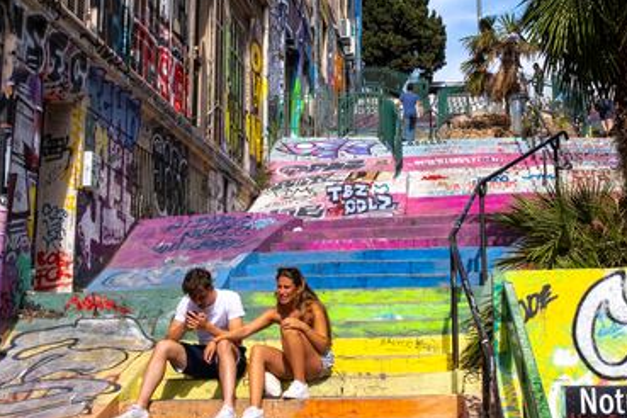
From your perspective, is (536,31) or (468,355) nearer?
(468,355)

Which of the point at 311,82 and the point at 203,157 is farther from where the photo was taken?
the point at 311,82

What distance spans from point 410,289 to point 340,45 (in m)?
27.2

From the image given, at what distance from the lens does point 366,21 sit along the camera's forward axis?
2098 inches

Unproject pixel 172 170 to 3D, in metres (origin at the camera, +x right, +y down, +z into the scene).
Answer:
(-1.95, -0.54, 14.12)

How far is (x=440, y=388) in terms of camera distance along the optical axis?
754cm

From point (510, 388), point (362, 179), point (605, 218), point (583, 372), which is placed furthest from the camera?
point (362, 179)

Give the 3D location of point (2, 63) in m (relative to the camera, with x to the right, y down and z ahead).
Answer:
(-2.70, -1.27, 8.82)

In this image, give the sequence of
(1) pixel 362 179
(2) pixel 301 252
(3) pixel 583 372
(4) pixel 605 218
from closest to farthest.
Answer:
(3) pixel 583 372 < (4) pixel 605 218 < (2) pixel 301 252 < (1) pixel 362 179

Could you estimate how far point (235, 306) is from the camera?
7.86 m

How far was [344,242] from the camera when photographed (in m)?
12.0

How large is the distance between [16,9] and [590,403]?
5.94 meters

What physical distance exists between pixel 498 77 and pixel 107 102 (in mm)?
19228

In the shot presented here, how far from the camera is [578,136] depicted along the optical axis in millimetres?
19537

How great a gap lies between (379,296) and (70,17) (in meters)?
4.19

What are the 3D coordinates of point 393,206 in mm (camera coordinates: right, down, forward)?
(1311, -48, 16471)

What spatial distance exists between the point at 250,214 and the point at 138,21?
2.90m

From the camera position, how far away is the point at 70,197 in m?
10.6

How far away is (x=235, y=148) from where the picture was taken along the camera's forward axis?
1820cm

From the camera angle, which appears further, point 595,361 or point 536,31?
point 536,31

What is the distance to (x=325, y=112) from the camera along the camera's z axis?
2405 cm

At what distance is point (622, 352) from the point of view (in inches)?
298

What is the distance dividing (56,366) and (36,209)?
7.68 ft
